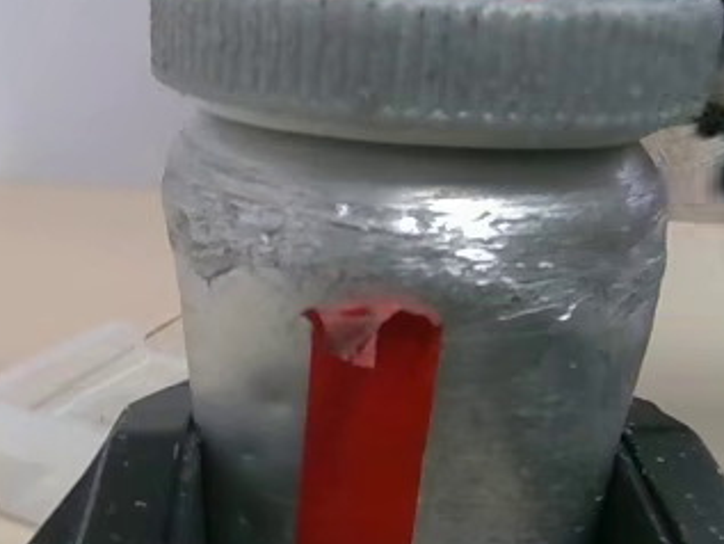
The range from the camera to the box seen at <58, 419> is 0.275 metres.
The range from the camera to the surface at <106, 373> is 0.353 metres.
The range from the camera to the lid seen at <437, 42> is 0.061 metres.
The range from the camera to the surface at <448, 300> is 0.064 metres.
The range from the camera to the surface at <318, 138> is 0.066 metres.
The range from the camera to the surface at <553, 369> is 0.068 metres.
